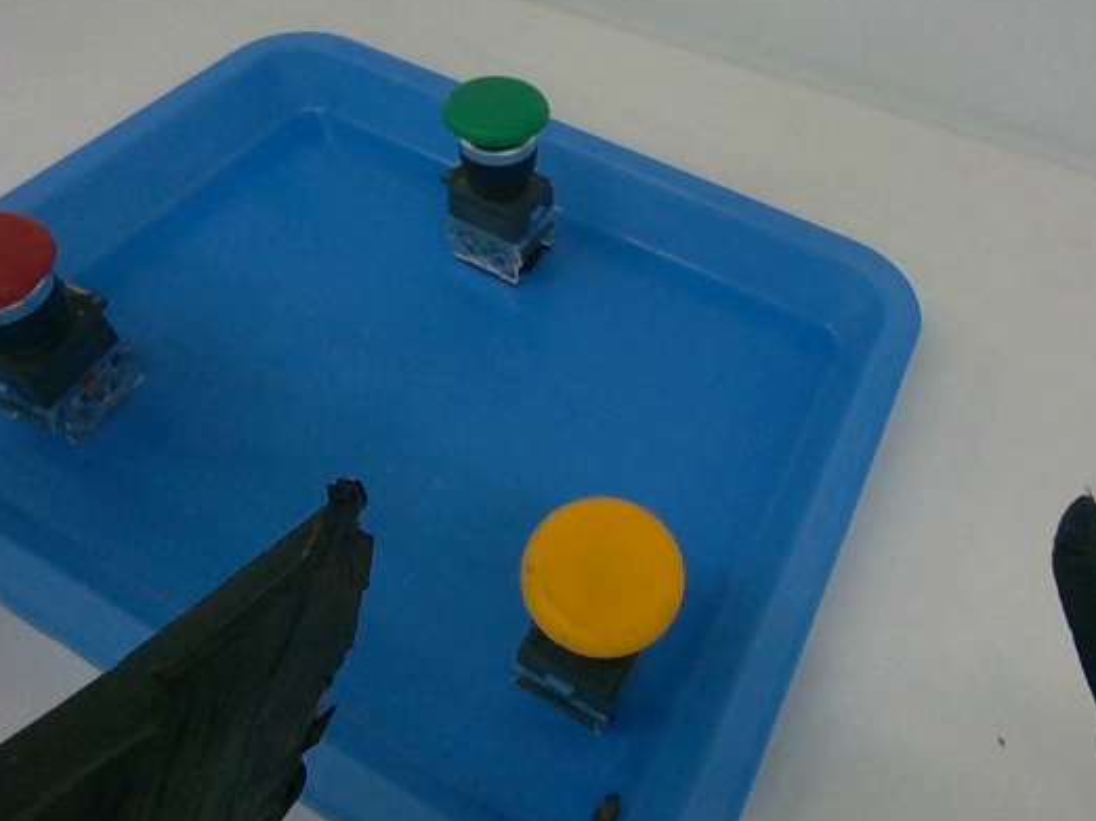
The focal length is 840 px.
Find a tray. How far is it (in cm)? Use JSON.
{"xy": [698, 358], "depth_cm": 32.9}
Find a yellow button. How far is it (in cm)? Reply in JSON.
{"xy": [605, 578], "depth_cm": 19.3}
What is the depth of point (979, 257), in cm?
39.0
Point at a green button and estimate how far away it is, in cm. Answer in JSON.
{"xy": [492, 112], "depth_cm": 29.4}
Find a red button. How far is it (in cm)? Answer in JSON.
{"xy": [3, 253], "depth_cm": 23.7}
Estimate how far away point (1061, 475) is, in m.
0.315
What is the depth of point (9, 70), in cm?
41.1
